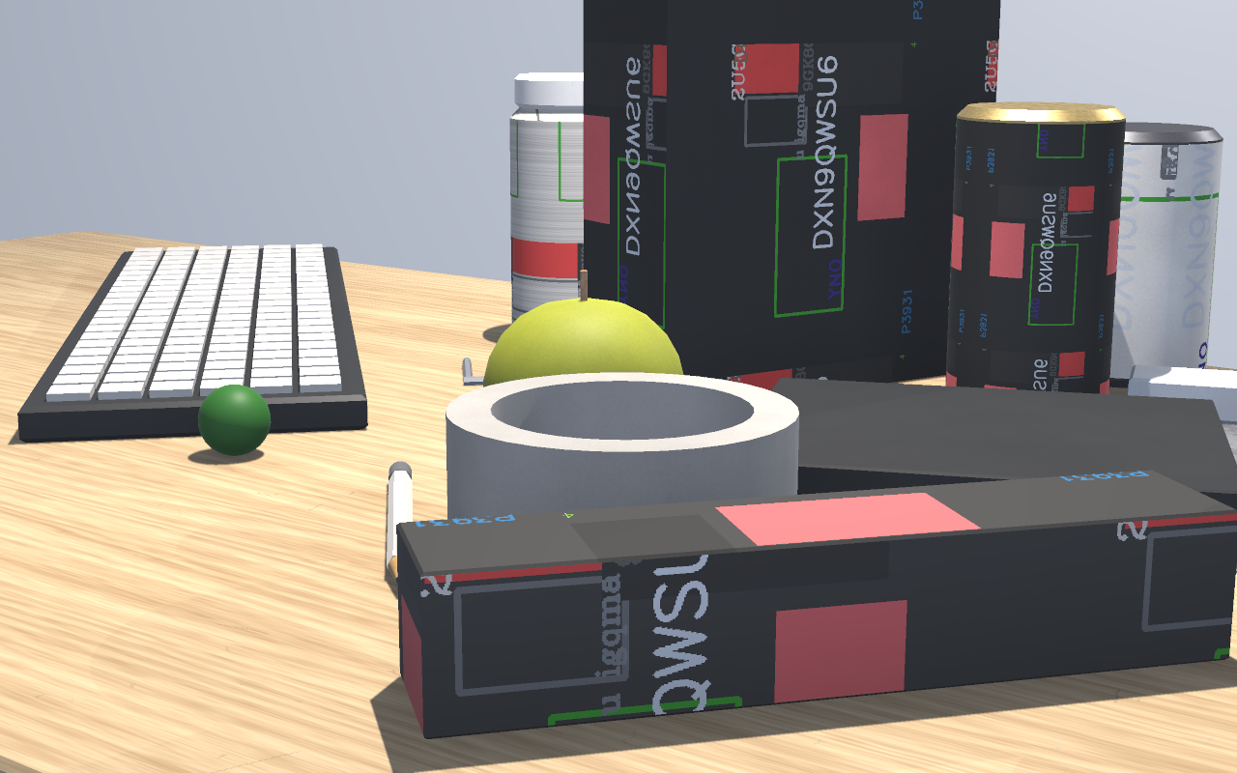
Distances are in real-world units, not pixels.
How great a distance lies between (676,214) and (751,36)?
3.03 inches

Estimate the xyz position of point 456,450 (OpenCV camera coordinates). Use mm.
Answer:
(-45, 18, 495)

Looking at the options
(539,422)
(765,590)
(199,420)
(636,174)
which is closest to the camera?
(765,590)

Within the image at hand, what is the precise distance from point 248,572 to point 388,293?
50.9cm

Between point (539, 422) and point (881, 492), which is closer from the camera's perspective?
point (881, 492)

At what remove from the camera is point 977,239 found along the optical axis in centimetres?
70.6

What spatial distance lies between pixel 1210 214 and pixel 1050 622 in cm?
38.2

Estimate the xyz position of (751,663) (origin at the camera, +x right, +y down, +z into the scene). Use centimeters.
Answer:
(3.1, 6.5, 41.9)

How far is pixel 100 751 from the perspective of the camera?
39.7 cm

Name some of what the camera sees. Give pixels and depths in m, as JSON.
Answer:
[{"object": "pencil", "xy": [397, 508], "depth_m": 0.560}, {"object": "ball", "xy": [234, 419], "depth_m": 0.640}]

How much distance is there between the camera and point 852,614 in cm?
42.3

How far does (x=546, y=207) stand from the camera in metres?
0.825

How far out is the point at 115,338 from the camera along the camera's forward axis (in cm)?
79.0

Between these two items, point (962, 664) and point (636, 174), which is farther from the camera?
point (636, 174)

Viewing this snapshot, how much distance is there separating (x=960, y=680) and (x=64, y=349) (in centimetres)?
48.3

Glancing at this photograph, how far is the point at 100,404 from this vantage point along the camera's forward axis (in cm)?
67.4

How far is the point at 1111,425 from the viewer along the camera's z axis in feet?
1.987

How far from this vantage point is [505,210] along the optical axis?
3.637 m
